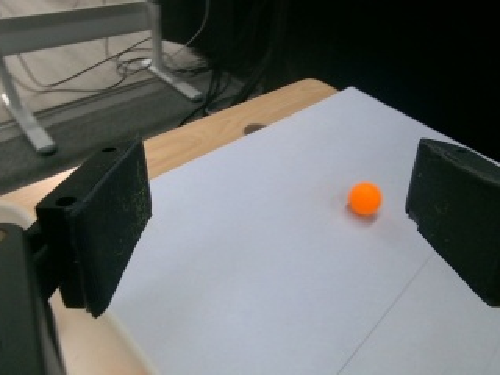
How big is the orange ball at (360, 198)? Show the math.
True size ≈ 3.9 cm
Edge pixels: (349, 198), (382, 198)
Apparent size = 382 - 349 = 33 px
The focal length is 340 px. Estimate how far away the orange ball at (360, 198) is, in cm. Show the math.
Distance = focal length * true size / apparent size = 340 * 3.9 / 33 = 40.2 cm
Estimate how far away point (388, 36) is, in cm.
127.8
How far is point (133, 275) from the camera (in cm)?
32.9
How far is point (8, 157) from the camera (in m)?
1.398
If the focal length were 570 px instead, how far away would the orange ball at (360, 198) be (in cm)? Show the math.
Distance = focal length * true size / apparent size = 570 * 3.9 / 33 = 67.4 cm
